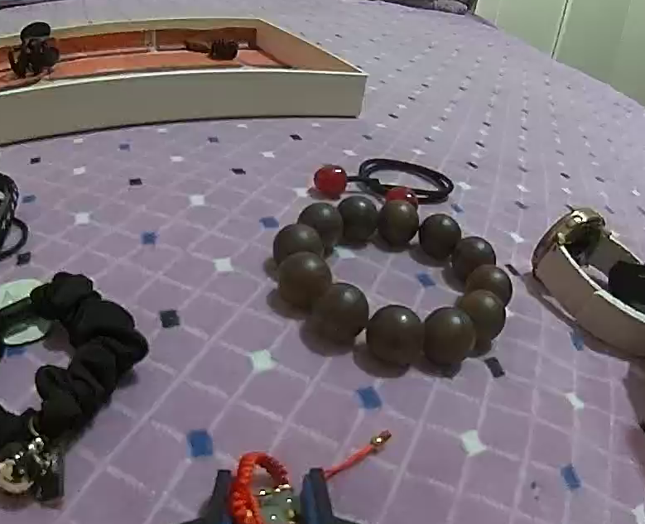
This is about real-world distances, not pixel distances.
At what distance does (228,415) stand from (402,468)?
52 millimetres

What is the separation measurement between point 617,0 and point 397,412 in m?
2.09

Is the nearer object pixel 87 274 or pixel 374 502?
pixel 374 502

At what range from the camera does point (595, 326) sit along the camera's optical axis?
0.20m

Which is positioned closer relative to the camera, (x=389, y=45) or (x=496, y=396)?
(x=496, y=396)

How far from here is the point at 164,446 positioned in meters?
0.12

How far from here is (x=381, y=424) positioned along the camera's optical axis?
5.69 inches

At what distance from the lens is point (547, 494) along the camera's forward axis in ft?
0.44

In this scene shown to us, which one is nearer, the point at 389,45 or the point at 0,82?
the point at 0,82

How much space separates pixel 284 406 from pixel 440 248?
0.361 feet

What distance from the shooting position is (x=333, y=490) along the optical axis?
123 millimetres

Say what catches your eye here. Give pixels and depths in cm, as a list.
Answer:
- tray (134, 106): 30.0 cm
- bed (515, 139): 42.5 cm

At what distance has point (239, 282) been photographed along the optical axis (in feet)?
0.61

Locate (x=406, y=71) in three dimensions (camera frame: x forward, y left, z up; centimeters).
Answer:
(56.3, -10.1, 22.4)

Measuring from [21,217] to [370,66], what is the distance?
44.3 cm

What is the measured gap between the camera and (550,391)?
170 millimetres

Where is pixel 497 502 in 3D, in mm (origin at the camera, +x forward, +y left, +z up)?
(128, -52, -66)

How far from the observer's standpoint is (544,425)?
0.15 m
